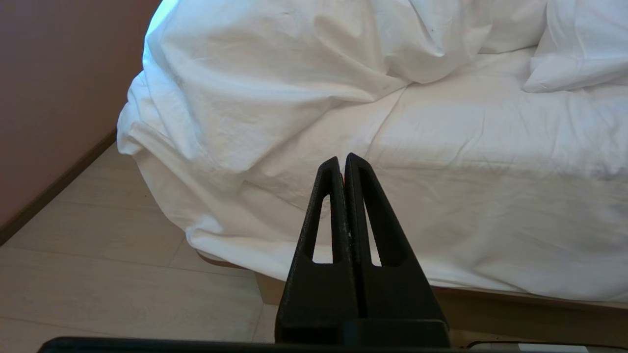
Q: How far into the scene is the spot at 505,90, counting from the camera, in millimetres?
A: 426 mm, roughly.
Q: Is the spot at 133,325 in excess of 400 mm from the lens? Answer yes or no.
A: Yes
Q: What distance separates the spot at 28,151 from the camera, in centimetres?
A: Depth: 105.6 cm.
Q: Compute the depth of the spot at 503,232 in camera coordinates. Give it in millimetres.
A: I'd estimate 438 mm.
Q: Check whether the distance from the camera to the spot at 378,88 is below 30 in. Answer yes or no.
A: Yes
